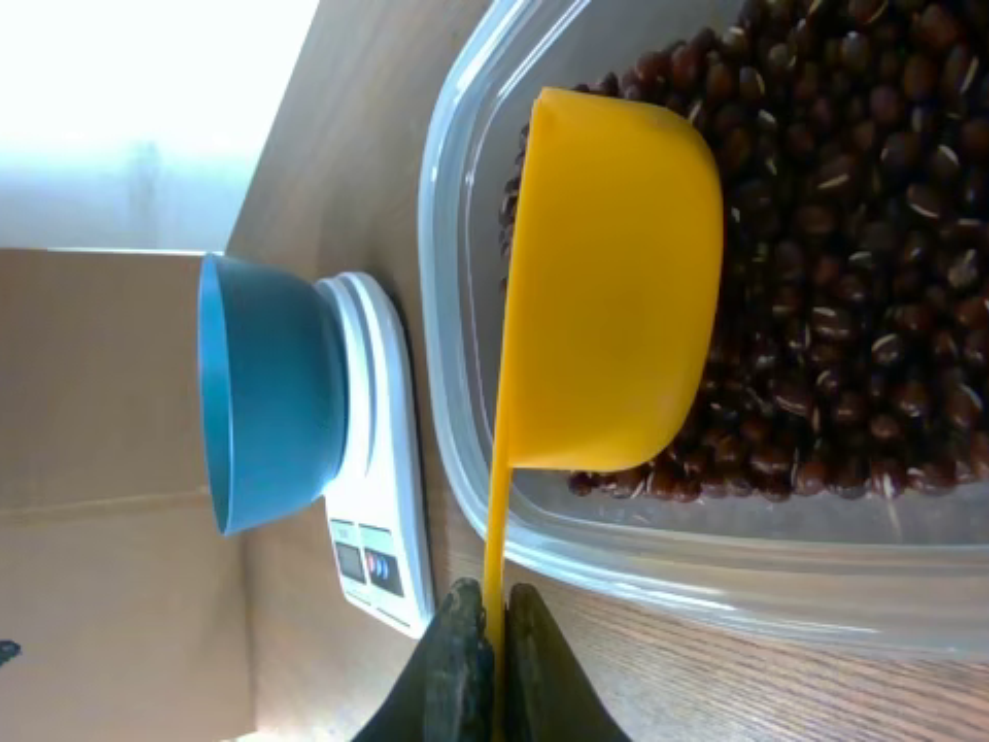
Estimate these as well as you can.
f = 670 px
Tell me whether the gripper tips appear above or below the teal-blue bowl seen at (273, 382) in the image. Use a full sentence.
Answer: The gripper tips appear below the teal-blue bowl seen at (273, 382) in the image.
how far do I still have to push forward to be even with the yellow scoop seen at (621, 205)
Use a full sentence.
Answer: Along the tool axis, the yellow scoop seen at (621, 205) sits beyond the tool tip by 2.8 centimetres.
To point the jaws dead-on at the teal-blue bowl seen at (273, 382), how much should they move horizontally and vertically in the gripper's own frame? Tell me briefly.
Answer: You'd move 11.9 centimetres to the left and 7.6 centimetres down.
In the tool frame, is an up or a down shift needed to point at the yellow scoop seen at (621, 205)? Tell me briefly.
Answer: Move up.
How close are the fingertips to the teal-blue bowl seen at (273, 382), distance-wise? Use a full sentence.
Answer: Distance from the claw tips to the teal-blue bowl seen at (273, 382) is estimated at 27.5 centimetres.
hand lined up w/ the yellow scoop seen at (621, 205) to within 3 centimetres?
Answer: no
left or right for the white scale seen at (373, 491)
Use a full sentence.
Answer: The white scale seen at (373, 491) is positioned to the gripper's left.
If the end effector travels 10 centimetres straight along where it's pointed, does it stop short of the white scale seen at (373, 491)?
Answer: yes
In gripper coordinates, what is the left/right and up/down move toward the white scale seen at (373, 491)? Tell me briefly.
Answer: Shift 7.7 centimetres to the left and 15.5 centimetres down.
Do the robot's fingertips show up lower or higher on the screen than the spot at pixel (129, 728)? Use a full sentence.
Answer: The robot's fingertips are higher in the image.
